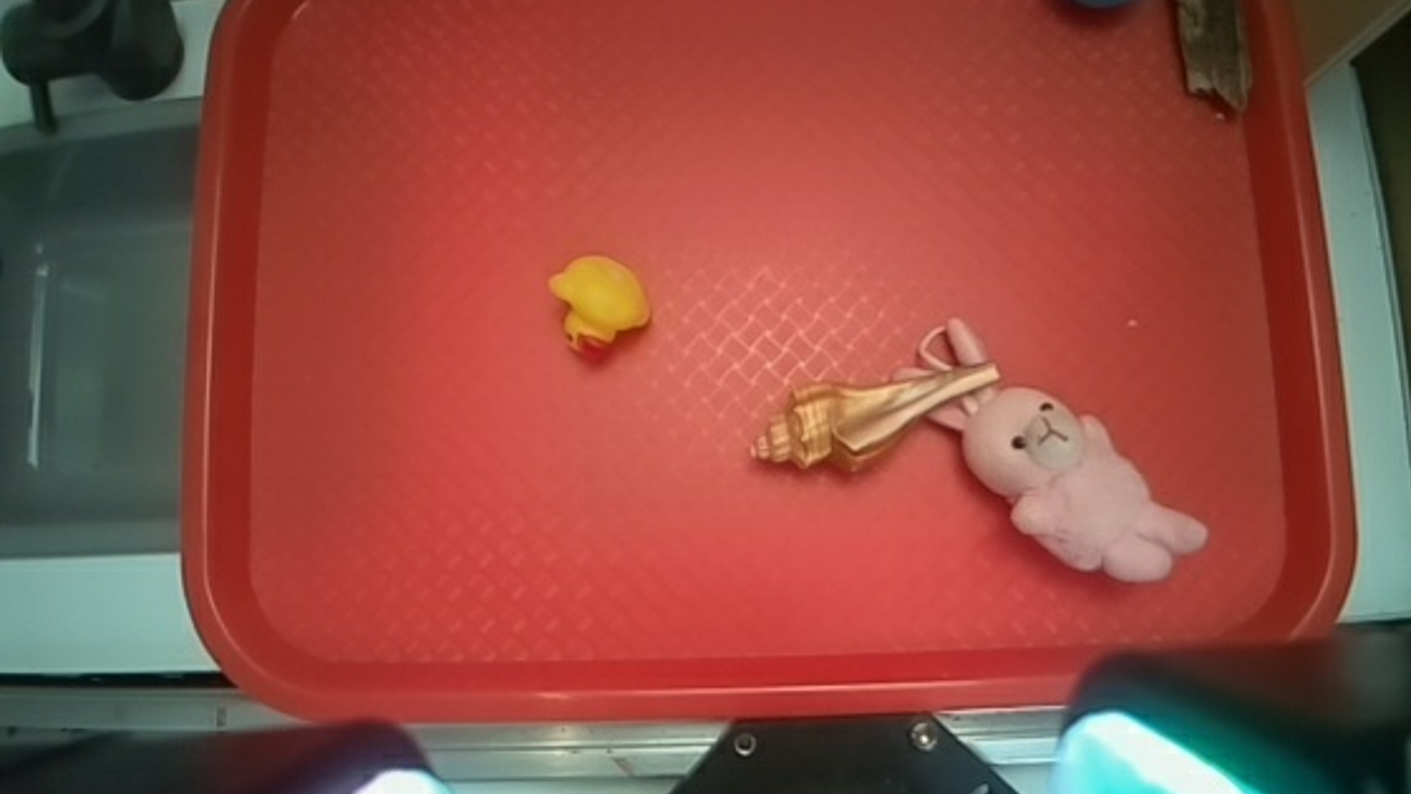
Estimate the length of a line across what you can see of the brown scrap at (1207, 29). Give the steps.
Physical size ~ 2.4 cm
Endpoints: (1176, 35), (1243, 24)
Size in the image = sqrt((1243 - 1176)**2 + (35 - 24)**2) = 68 px
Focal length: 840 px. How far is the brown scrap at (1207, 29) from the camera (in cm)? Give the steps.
Depth = focal length * physical size / size in the image = 840 * 2.4 / 68 = 29.6 cm
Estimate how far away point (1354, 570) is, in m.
0.277
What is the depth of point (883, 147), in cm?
30.4
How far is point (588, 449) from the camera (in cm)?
29.4
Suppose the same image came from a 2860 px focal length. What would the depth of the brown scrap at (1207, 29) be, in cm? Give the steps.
Depth = focal length * physical size / size in the image = 2860 * 2.4 / 68 = 100.9 cm
